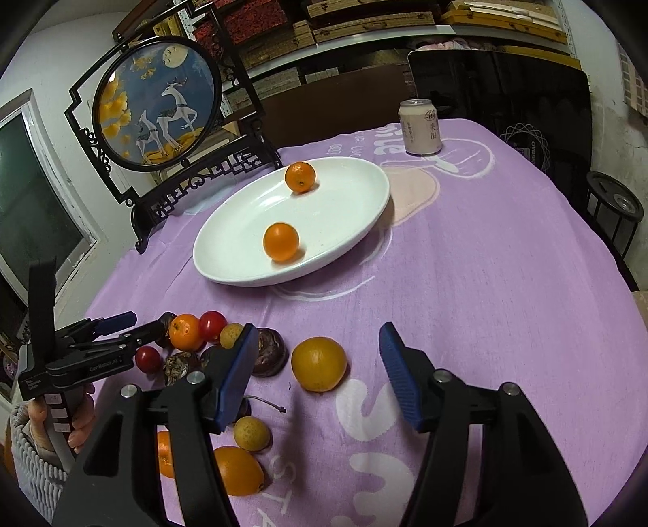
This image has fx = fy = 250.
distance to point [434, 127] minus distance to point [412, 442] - 8.4 inches
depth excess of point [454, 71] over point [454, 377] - 67.2 inches
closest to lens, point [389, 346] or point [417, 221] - point [389, 346]
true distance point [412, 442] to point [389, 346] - 2.6 inches
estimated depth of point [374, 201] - 10.4 inches
